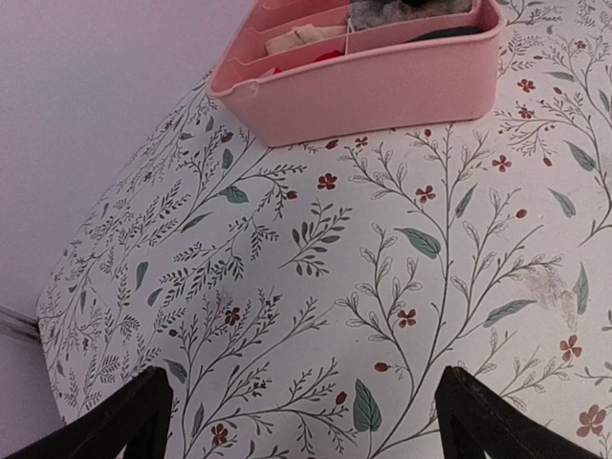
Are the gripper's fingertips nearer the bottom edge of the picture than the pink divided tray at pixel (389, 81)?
yes
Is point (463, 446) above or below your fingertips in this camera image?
below
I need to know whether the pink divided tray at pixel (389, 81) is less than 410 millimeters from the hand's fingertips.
yes
